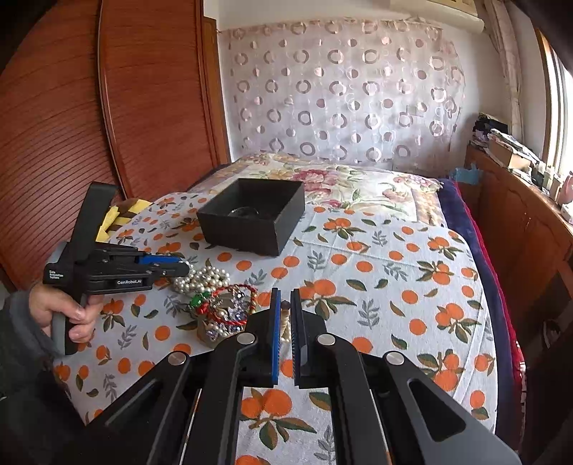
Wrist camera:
| point <207, 265> camera range | 29.3 centimetres. |
| point <295, 416> z-depth | 13.9 centimetres. |
| estimated depth of point <313, 97> | 172.6 centimetres. |
| d_depth(point <381, 101>, point <268, 377>) | 146.7 centimetres. |
| 3D distance between point <207, 265> and point <313, 97> | 202.2 centimetres. |
| camera range to point <371, 262> | 27.5 centimetres. |
| measured depth of point <159, 241> | 35.2 centimetres. |
